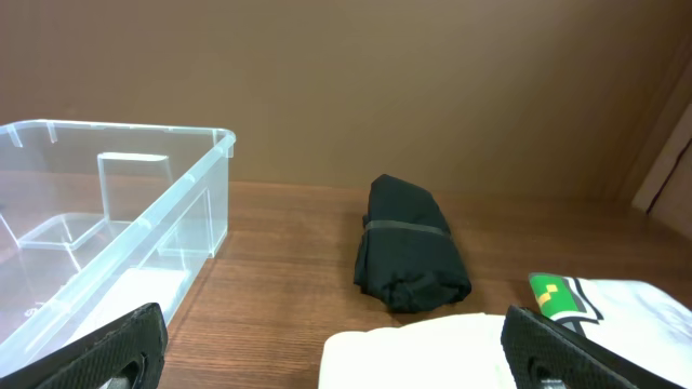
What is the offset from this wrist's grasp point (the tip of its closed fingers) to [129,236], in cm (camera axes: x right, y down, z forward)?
(-14.1, -0.6, 13.6)

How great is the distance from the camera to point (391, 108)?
0.573 meters

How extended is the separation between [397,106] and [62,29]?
1.701ft

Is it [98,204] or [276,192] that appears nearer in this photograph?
[98,204]

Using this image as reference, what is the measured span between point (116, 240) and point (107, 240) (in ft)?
0.885

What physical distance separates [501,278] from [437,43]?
0.349 metres

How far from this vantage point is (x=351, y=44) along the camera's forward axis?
1.734 feet

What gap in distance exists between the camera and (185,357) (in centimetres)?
29.7

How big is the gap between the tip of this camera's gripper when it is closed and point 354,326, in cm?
26.3

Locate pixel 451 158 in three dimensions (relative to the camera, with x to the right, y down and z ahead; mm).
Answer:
(190, -61, 614)

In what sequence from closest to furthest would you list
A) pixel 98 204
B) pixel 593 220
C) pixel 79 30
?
pixel 98 204 → pixel 79 30 → pixel 593 220

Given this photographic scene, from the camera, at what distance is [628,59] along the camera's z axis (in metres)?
0.542

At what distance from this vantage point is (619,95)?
568 millimetres

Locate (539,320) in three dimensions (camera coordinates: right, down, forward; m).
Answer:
(0.046, 0.030, 0.081)

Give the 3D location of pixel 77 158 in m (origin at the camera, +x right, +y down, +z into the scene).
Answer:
(-0.347, -0.046, 0.454)

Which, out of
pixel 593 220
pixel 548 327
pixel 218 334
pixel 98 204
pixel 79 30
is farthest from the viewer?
pixel 593 220

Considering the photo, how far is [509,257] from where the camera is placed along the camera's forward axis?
1.518 ft

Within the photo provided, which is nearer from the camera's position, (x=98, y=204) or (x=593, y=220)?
(x=98, y=204)

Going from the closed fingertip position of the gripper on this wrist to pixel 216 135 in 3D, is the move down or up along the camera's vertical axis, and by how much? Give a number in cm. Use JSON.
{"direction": "up", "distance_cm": 10.8}

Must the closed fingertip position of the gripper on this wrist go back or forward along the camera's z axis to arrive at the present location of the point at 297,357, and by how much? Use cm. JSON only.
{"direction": "forward", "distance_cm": 21.0}

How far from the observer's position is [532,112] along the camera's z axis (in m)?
0.579

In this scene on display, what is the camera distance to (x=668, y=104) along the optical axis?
1.885 feet

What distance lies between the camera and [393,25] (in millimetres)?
516

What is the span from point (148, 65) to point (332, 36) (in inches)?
11.35

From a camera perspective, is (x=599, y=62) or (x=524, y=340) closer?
(x=524, y=340)

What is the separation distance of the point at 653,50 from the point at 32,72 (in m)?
0.964

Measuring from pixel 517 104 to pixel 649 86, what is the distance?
211 mm
